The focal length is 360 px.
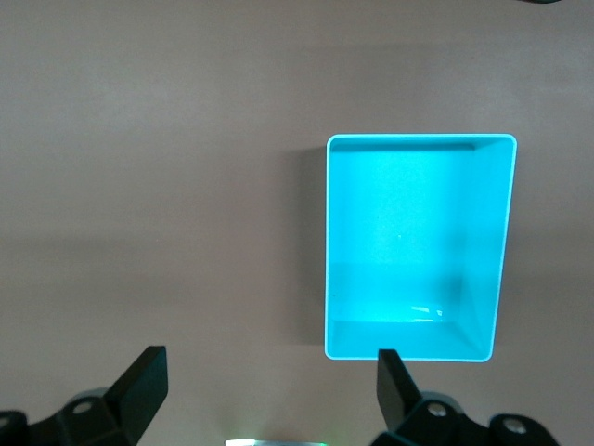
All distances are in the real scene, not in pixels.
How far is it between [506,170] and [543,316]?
0.930 feet

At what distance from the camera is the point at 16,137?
1.821ft

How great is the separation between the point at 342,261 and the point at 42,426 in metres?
0.489

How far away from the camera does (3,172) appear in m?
0.567

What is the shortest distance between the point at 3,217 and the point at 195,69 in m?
0.402

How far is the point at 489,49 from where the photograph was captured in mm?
498

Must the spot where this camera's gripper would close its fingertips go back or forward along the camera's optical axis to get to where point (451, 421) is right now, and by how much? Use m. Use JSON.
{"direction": "back", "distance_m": 0.064}

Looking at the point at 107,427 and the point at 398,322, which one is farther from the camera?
the point at 398,322

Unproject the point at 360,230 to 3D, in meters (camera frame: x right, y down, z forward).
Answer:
(0.095, 0.010, 0.560)

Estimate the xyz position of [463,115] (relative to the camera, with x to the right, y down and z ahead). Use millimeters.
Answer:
(238, -157, 517)

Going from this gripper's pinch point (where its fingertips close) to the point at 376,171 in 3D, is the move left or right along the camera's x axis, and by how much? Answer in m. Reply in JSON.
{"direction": "right", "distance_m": 0.126}

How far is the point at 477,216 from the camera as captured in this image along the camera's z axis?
518 mm

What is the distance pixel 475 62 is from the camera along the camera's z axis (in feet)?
1.647

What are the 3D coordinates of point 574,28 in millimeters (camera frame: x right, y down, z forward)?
(375, -267, 487)

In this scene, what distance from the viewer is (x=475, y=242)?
526 millimetres

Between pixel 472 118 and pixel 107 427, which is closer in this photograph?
pixel 107 427

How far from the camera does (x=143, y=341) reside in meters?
0.617

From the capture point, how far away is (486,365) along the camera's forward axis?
59.2 centimetres

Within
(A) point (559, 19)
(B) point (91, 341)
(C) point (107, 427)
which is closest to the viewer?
(C) point (107, 427)

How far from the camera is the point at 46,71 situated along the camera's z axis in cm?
53.3

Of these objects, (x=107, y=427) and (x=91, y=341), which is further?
(x=91, y=341)

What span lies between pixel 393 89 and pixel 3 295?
28.52 inches

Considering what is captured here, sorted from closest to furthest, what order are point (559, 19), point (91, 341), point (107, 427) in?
1. point (107, 427)
2. point (559, 19)
3. point (91, 341)

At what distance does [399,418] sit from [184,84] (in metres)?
0.532

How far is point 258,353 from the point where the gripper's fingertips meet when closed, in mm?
477

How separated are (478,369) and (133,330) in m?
0.588

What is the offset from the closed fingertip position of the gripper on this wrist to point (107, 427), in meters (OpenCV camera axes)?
(-0.041, -0.004, -0.067)
